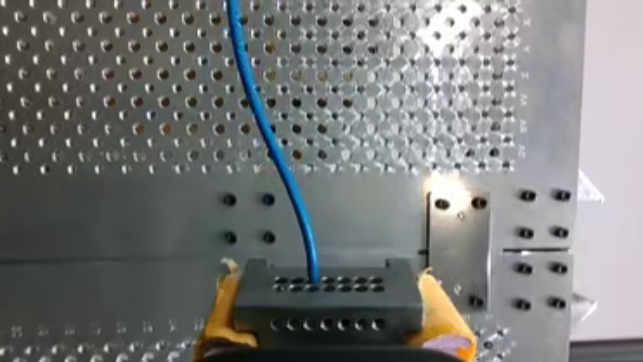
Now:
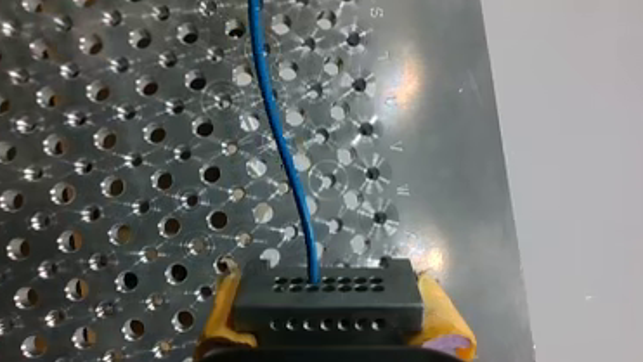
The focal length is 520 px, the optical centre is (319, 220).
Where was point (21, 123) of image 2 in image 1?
out of view
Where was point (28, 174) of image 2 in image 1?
out of view
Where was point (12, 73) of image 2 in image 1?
out of view
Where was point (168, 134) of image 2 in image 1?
out of view
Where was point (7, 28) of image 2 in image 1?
out of view
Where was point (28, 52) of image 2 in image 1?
out of view
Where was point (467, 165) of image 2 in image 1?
out of view
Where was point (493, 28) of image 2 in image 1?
out of view
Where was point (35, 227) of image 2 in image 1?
out of view
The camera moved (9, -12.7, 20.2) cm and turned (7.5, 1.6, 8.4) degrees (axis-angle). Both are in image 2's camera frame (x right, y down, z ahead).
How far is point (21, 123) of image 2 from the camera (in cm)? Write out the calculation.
In image 1: out of view, so can't triangulate
Estimated depth ≈ 21.5 cm
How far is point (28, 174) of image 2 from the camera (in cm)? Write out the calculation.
In image 1: out of view, so can't triangulate
Estimated depth ≈ 21.5 cm
